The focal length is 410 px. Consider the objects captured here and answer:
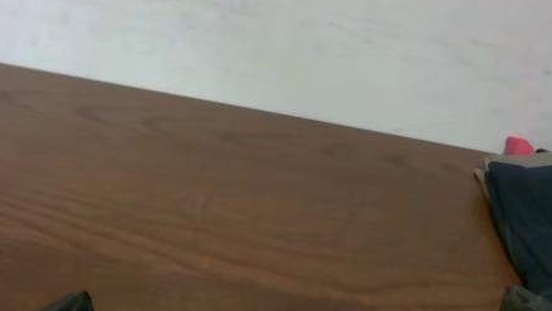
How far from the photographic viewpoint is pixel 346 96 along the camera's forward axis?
584mm

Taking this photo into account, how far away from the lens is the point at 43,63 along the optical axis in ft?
2.110

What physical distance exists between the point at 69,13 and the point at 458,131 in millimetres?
581

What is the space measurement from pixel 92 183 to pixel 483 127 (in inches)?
20.02

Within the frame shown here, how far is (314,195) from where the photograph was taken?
43.9 centimetres

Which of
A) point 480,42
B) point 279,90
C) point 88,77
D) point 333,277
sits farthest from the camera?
point 88,77

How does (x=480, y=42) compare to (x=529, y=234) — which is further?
(x=480, y=42)

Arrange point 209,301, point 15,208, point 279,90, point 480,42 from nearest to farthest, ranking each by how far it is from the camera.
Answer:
point 209,301
point 15,208
point 480,42
point 279,90

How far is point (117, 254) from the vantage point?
33.2 cm

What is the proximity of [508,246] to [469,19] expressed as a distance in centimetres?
29.2

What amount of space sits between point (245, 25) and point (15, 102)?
1.041 ft

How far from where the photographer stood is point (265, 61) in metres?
0.581

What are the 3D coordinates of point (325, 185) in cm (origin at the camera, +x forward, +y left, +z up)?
(45.9, -5.6, -3.4)

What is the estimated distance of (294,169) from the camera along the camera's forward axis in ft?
1.582

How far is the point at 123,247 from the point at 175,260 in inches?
1.79

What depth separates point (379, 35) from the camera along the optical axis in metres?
0.539

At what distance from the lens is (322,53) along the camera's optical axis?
56.2cm

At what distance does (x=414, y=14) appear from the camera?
1.707 ft

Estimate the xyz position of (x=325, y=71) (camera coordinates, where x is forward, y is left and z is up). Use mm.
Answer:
(573, -70, 117)

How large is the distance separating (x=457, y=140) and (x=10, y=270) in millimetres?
550

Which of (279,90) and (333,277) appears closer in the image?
(333,277)

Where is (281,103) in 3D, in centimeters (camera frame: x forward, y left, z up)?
(60.6, -0.9, 7.5)

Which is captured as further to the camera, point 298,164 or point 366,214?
point 298,164
